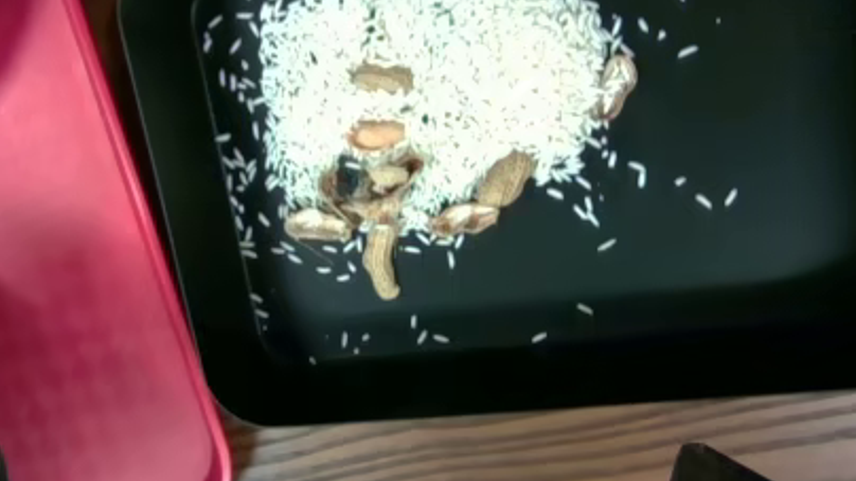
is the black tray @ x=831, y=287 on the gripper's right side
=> Yes
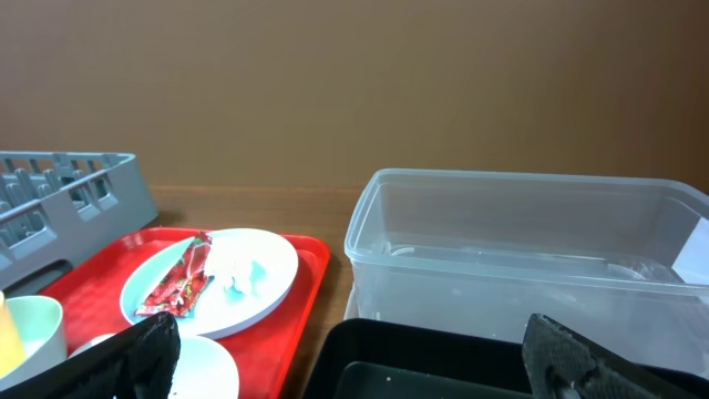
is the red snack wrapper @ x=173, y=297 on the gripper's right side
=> No
